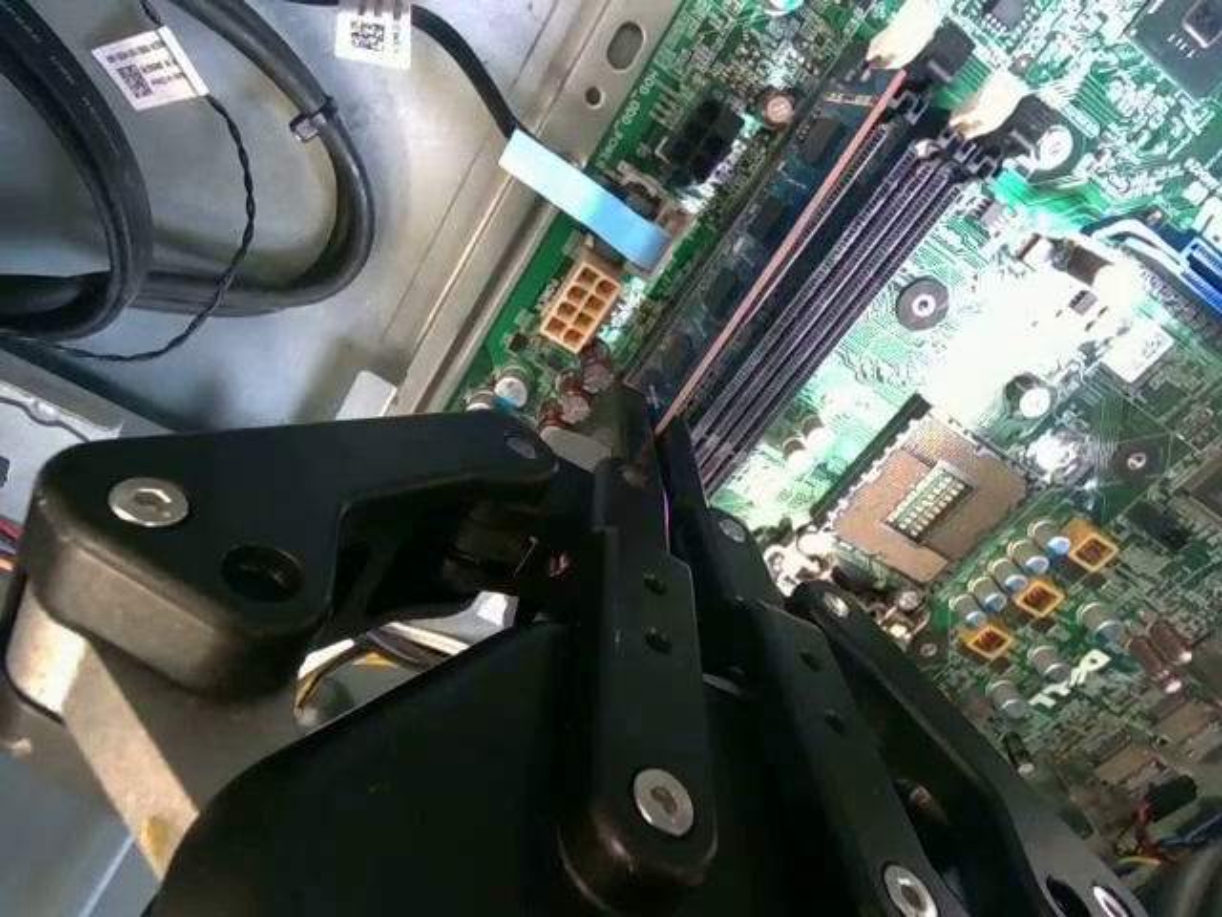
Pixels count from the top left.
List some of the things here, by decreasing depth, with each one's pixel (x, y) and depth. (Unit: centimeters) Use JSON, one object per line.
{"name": "green motherboard", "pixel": [1011, 451], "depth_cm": 19.0}
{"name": "thick black cable", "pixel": [487, 83], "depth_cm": 14.8}
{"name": "thick black cable", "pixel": [33, 58], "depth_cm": 12.8}

